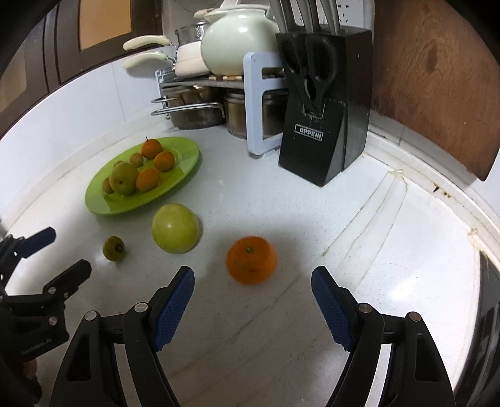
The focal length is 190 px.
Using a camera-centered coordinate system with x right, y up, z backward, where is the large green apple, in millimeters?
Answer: (-70, -16, -165)
